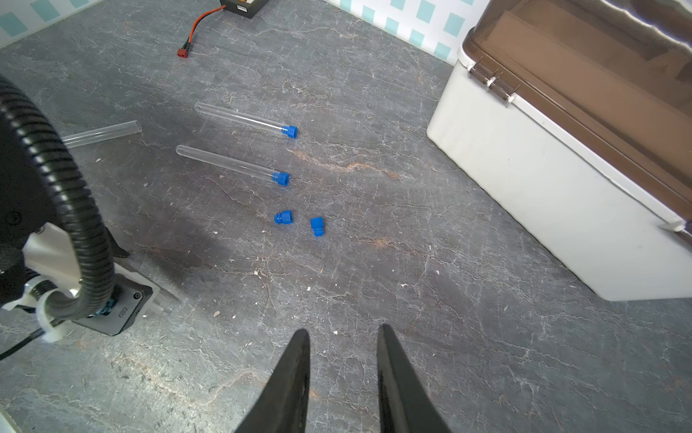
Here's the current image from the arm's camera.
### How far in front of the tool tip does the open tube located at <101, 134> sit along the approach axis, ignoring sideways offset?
279 mm.

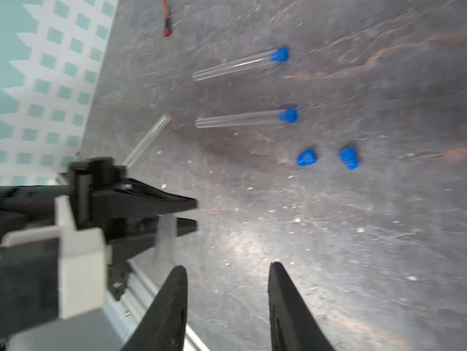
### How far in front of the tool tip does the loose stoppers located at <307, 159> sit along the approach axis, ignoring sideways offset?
172 mm.

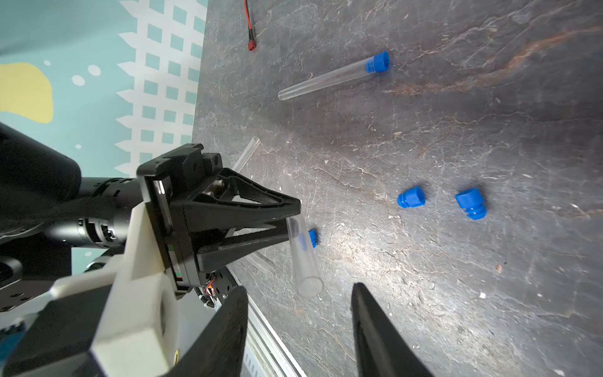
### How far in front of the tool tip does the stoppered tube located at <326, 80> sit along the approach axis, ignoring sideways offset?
232 mm.

